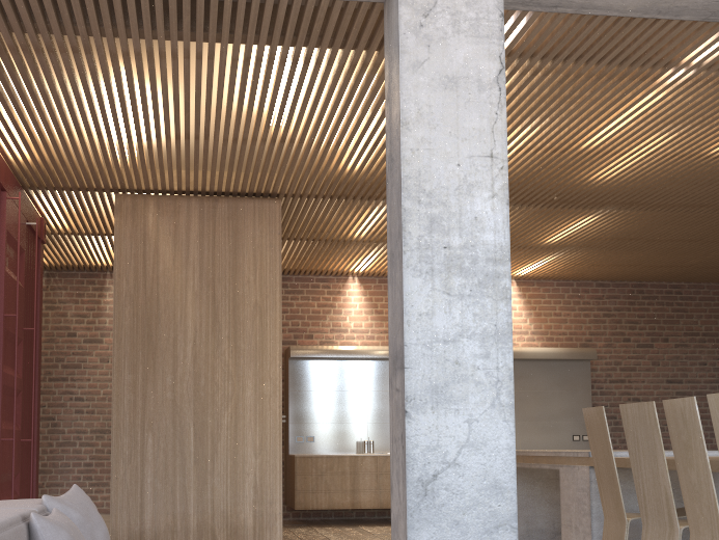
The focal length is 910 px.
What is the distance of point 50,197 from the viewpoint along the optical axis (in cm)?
843

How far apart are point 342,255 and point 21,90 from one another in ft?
18.5

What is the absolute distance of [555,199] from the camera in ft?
28.8

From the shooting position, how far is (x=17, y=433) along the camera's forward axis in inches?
289

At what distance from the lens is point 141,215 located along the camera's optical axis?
8.05m

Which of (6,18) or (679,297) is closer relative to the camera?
(6,18)

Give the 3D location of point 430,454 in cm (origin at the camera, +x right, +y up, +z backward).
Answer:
(33, -85, -416)

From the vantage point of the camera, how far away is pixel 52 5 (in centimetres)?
484

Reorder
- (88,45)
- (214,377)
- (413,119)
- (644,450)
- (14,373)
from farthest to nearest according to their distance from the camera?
(214,377)
(14,373)
(88,45)
(644,450)
(413,119)

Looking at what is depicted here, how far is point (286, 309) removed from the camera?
39.9 feet

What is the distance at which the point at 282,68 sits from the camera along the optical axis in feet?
18.6

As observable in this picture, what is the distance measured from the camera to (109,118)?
258 inches

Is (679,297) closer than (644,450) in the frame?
No

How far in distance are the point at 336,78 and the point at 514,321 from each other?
747cm

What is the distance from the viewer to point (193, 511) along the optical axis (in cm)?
763

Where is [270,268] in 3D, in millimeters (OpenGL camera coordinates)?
(-803, 11, -8172)

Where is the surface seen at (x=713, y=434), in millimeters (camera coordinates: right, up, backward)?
(4972, -2325, -12939)

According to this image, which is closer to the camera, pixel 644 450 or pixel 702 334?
pixel 644 450

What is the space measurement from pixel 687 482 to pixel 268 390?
420 cm

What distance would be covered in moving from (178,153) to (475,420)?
3901 mm

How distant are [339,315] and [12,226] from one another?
5.69m

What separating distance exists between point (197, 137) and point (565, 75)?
267 centimetres

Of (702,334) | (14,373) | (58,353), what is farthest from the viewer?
(702,334)
